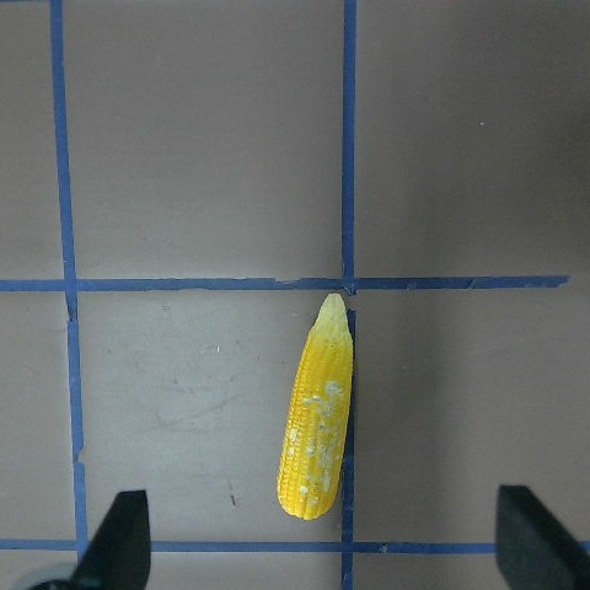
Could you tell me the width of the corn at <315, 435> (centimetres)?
That'd be about 4.7 centimetres.
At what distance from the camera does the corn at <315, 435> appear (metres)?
0.455 metres, roughly.
